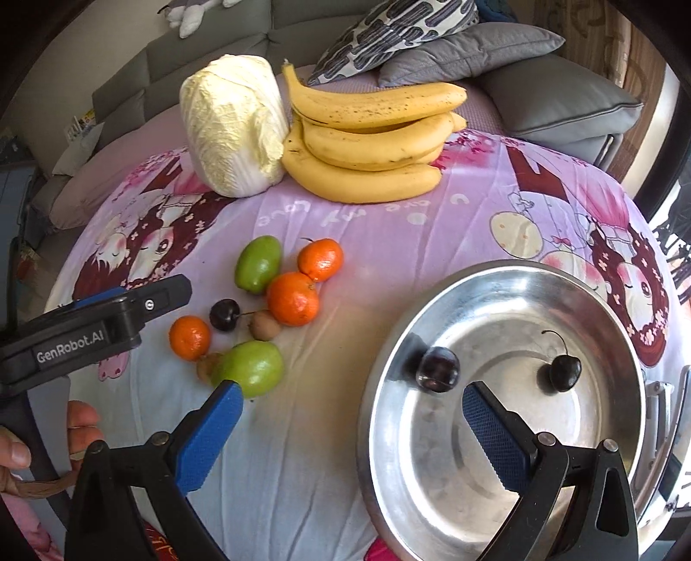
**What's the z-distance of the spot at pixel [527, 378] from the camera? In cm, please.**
Somewhere near 16.0 centimeters.

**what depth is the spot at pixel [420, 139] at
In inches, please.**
Close to 8.3 inches.

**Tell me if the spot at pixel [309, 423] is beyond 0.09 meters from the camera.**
yes

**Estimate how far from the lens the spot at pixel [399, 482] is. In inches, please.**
5.3 inches.

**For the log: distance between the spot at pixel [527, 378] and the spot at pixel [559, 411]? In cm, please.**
approx 4.1 centimeters

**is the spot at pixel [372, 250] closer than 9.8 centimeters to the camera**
no

